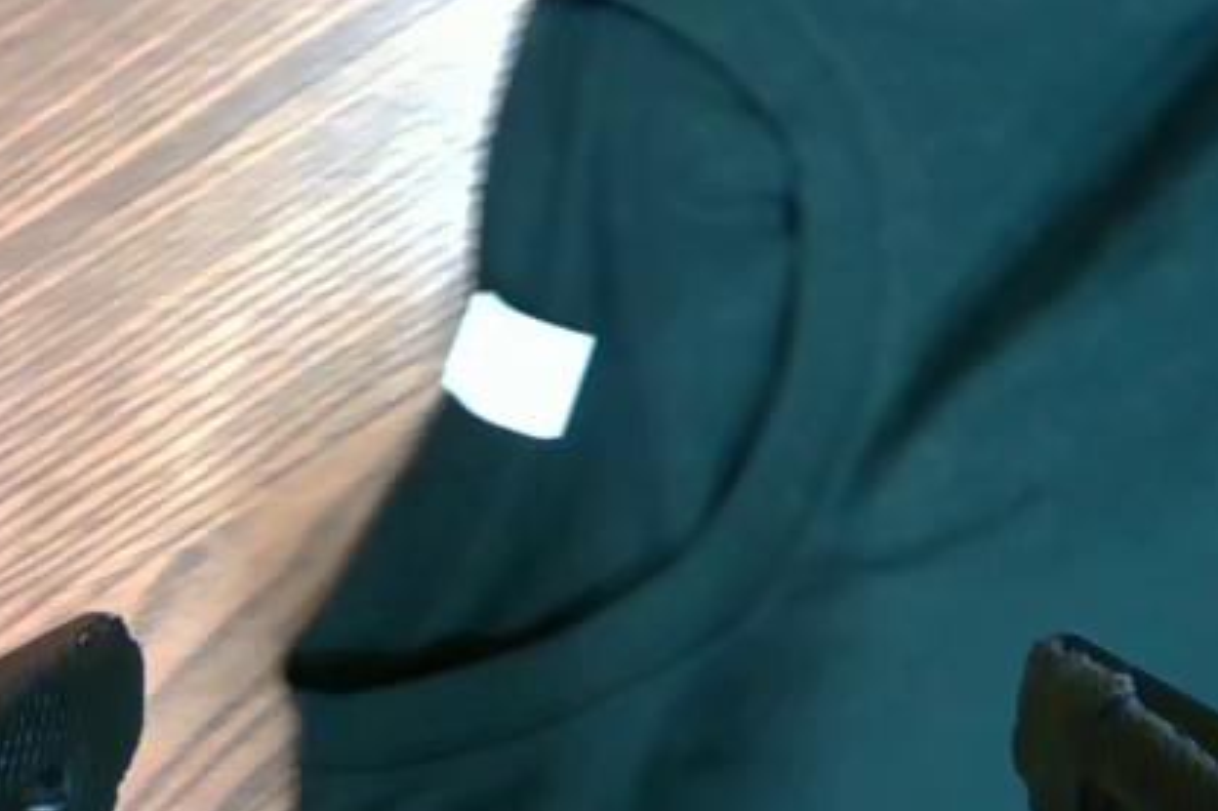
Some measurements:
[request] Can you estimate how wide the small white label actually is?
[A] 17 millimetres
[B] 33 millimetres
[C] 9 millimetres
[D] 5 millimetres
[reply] [B]
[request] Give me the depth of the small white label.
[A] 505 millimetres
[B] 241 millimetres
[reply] [B]
